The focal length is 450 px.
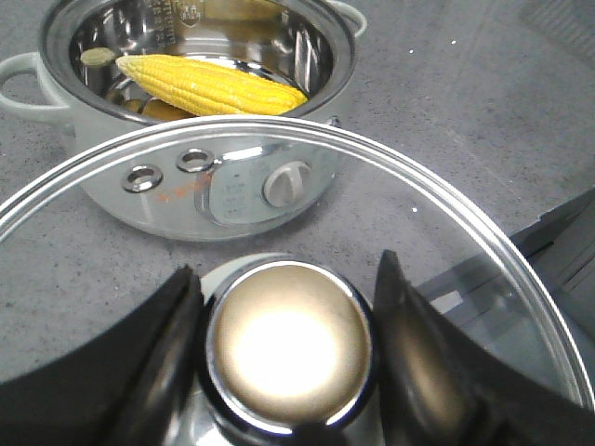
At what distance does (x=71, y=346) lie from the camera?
32.3 cm

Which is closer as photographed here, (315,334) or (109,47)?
(315,334)

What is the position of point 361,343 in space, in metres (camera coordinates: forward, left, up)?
(0.103, -0.014, -0.032)

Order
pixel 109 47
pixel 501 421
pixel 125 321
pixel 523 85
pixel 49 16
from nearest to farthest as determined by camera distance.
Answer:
pixel 501 421
pixel 125 321
pixel 49 16
pixel 109 47
pixel 523 85

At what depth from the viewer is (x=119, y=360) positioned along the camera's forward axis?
0.08 meters

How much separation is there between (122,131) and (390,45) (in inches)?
18.32

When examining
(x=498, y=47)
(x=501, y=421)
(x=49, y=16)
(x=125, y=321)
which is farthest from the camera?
(x=498, y=47)

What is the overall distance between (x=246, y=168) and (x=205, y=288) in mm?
187

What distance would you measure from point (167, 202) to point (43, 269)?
0.12 meters

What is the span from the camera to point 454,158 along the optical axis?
1.636ft

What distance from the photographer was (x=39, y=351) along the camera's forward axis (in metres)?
0.32

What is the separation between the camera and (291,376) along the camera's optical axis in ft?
0.32

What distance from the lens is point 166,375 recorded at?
0.291 feet

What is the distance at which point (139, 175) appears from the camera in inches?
12.41

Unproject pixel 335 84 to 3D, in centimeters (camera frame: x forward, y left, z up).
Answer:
(34.1, -2.8, 8.8)

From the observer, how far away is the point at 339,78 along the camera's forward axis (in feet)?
1.13

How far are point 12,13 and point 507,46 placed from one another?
0.69m

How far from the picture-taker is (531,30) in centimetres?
72.0

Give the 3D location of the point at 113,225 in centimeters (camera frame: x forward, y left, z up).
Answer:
(39.5, 15.9, -2.0)

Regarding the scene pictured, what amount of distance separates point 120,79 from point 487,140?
0.40 metres

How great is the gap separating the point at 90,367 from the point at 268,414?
37 millimetres

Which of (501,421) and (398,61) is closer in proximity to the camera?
(501,421)

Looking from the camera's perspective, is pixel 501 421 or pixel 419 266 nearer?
pixel 501 421
